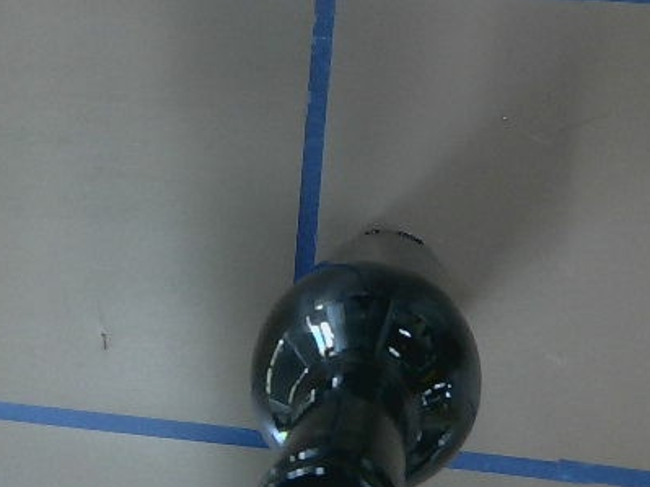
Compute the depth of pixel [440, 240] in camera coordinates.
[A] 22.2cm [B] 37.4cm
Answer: [B] 37.4cm
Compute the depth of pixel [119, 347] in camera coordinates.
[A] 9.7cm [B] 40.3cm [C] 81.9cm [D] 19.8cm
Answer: [B] 40.3cm
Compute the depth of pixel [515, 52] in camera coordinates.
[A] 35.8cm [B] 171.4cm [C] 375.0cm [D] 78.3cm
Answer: [A] 35.8cm
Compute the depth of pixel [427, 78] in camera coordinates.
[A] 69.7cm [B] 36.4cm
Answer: [B] 36.4cm
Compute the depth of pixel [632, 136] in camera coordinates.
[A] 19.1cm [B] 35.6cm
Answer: [B] 35.6cm
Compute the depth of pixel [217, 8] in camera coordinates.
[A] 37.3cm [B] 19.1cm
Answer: [A] 37.3cm
